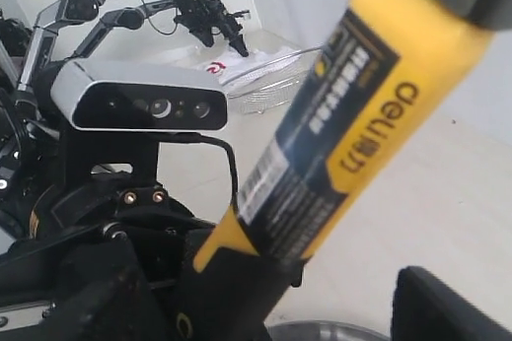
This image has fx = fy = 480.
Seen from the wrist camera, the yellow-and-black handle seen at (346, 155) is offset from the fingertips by 1.6 cm right.
